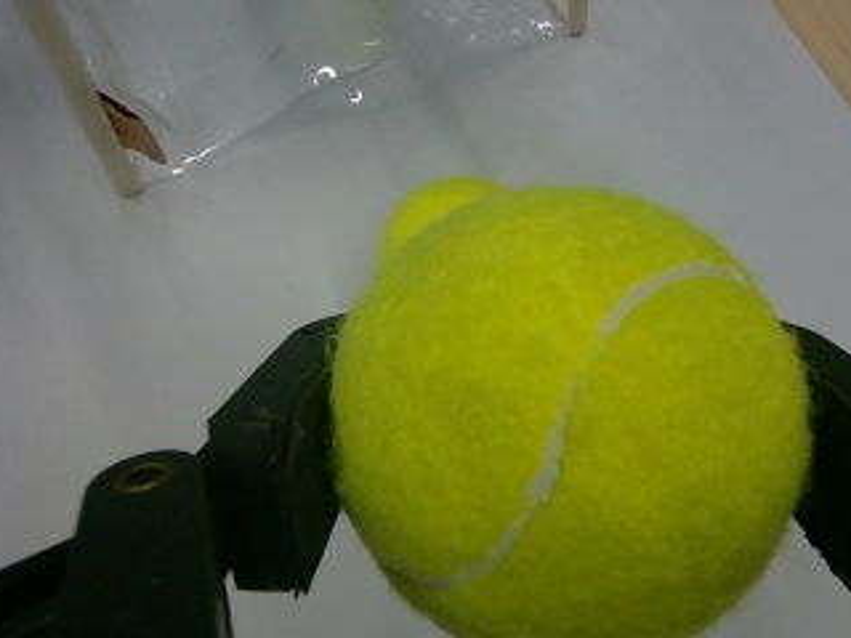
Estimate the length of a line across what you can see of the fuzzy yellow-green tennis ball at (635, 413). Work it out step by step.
Physical span: about 5.9 cm
Opposite edges: (336, 413), (804, 413)
Span in pixels = 804 - 336 = 468 px
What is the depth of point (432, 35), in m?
0.296
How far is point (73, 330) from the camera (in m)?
0.239
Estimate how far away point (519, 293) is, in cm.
6.4
